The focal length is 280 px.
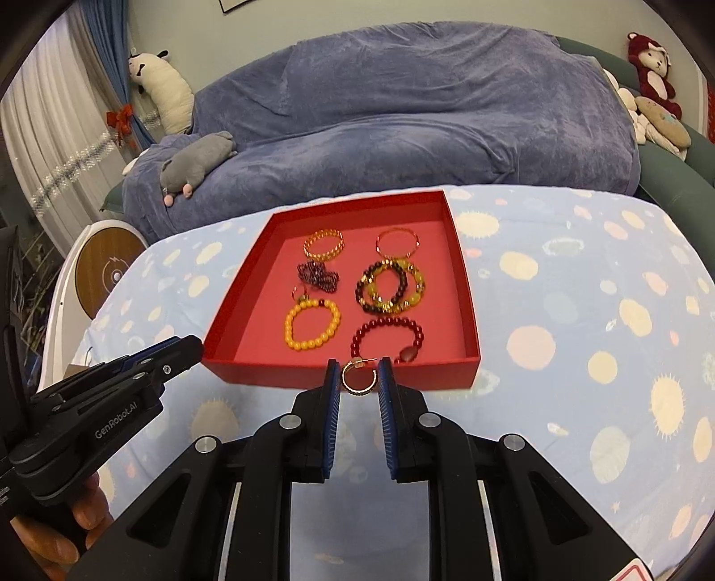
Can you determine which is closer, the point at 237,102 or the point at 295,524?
the point at 295,524

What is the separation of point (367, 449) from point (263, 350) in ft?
0.491

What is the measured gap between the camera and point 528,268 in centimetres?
27.0

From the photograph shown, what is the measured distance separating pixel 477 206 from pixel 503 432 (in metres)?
0.316

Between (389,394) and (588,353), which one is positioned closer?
(389,394)

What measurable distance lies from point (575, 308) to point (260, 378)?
31.7 cm

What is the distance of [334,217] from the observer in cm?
37.2

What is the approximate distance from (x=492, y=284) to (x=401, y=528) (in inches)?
9.57

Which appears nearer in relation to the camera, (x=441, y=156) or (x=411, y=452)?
(x=411, y=452)

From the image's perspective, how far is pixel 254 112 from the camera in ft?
3.745

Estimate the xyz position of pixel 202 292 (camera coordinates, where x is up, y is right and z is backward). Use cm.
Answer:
(1.2, -24.0, -37.7)

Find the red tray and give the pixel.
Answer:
(461, 279)

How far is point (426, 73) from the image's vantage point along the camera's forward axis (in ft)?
2.811

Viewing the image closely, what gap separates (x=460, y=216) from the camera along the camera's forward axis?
14.03 inches

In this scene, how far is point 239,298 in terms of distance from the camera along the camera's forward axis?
0.297m

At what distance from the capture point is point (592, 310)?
0.697 ft

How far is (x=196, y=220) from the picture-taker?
0.965 meters

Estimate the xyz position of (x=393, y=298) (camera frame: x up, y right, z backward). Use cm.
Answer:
(0.2, 3.4, -26.8)
